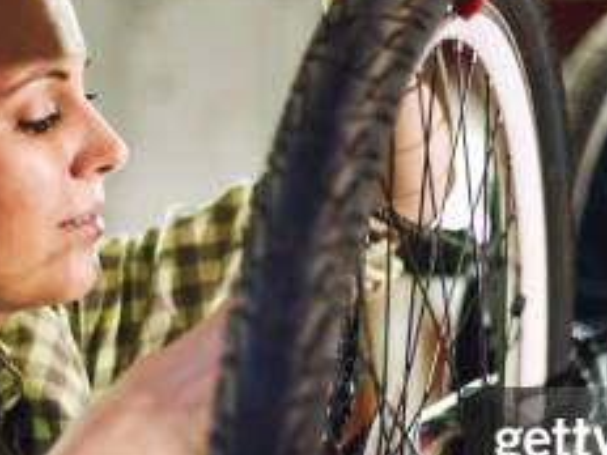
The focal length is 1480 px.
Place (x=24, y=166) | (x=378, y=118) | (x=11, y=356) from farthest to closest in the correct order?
(x=11, y=356), (x=24, y=166), (x=378, y=118)

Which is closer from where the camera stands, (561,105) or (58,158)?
(58,158)

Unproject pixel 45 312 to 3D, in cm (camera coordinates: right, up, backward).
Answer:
(-20, -6, -112)

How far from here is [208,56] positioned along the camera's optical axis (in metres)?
5.66

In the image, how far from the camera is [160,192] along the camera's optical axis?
222 inches

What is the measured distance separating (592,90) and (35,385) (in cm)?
70

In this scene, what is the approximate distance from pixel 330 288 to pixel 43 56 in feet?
1.06

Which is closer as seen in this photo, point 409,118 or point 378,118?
point 378,118

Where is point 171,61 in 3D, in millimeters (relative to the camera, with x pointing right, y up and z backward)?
(-508, 637, -5712)

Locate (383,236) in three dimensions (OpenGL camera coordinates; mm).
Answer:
(62, -7, -1149)

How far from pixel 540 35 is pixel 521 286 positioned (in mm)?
212

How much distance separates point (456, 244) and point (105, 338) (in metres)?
0.30

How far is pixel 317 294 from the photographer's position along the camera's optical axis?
0.66 metres

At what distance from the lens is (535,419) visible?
1102 mm

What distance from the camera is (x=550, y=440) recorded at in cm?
106

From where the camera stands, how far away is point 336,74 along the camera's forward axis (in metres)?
0.70

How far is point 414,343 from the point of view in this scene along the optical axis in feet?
3.44

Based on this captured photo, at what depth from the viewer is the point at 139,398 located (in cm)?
73

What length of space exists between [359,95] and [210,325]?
0.14 m

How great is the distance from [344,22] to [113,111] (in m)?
5.04

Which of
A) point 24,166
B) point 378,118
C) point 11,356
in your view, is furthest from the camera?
point 11,356

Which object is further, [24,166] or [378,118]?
[24,166]

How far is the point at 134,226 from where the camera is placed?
19.0 ft
